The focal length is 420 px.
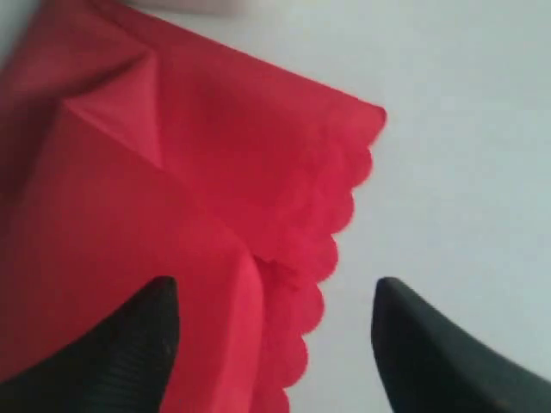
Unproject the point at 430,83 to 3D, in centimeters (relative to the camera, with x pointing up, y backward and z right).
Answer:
(7.8, -31.4, 11.5)

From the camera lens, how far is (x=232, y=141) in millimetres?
306

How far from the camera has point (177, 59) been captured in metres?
0.31

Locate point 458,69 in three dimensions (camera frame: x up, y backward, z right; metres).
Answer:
(0.088, -0.314, 0.136)

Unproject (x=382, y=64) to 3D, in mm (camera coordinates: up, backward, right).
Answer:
(93, -317, 81)

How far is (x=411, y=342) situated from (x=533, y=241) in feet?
0.84

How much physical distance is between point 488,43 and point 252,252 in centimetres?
23.1

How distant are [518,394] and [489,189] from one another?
266mm

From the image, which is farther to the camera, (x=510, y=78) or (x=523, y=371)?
(x=510, y=78)

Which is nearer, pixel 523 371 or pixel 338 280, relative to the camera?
pixel 523 371

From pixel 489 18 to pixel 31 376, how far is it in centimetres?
35.4

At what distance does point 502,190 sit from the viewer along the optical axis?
0.30m

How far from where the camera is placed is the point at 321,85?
0.31m

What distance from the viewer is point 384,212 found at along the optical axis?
30.4 cm

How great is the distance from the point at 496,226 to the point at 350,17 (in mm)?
185

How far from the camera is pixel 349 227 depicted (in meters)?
0.30

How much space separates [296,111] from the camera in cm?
29.5

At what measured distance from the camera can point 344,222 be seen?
0.30 m

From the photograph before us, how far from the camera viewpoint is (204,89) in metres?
0.31

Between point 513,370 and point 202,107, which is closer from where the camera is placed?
point 513,370

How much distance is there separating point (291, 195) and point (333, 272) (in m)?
0.06
